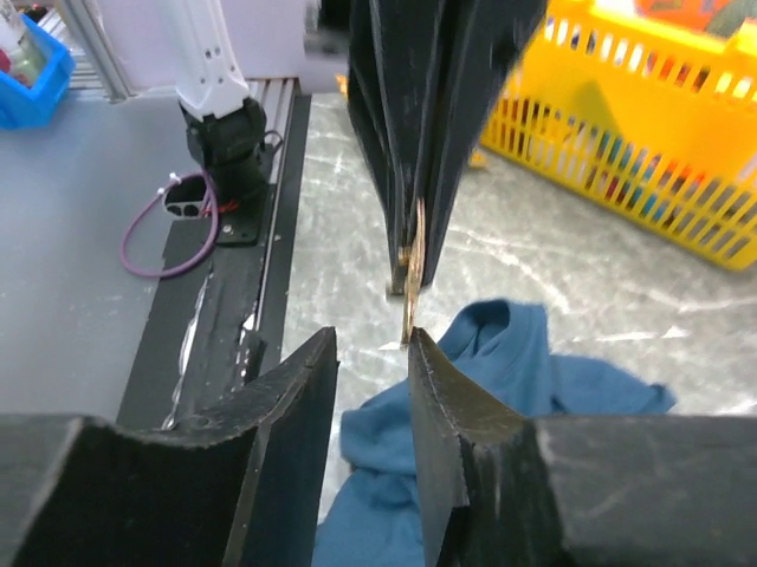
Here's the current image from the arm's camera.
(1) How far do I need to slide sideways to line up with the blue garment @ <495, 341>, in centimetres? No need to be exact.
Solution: 9 centimetres to the right
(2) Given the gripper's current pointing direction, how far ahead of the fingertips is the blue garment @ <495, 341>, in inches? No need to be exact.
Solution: about 5 inches
